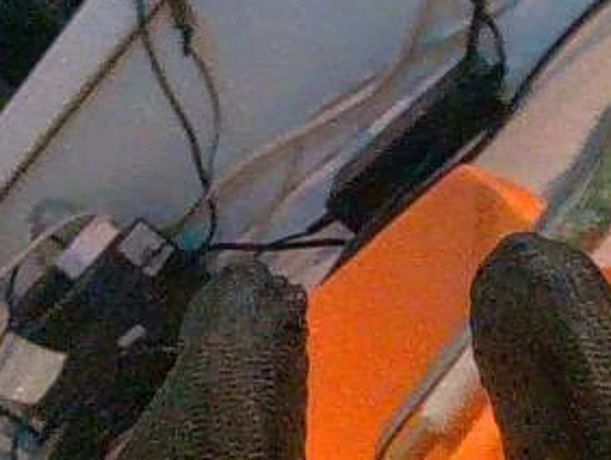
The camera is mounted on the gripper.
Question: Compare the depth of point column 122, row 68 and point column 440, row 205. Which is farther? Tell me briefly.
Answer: point column 122, row 68

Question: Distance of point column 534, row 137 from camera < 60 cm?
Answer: Yes

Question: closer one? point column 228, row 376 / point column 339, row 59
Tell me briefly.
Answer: Point column 228, row 376.

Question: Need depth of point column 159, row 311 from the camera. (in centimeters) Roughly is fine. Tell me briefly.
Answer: I'd say 60 cm.

